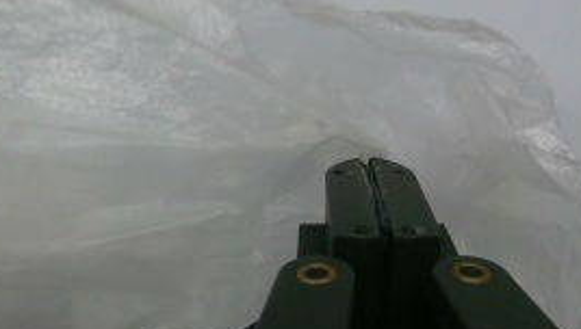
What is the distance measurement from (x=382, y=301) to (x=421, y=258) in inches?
0.42

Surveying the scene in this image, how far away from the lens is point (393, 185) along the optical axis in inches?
3.71

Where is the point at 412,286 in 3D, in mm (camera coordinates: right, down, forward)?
(21, 21, 77)

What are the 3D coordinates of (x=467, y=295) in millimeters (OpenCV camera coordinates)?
(26, 19, 65)

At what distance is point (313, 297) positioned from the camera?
66 millimetres

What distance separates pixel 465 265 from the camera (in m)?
0.071

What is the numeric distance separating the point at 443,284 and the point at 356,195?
0.094ft

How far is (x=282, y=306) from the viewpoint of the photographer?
6.4cm

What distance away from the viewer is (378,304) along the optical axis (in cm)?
8.0

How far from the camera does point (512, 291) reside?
0.066 m

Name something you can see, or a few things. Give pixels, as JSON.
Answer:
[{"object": "film", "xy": [96, 122]}]

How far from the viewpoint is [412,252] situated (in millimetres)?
76

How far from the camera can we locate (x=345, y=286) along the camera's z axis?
0.222 feet
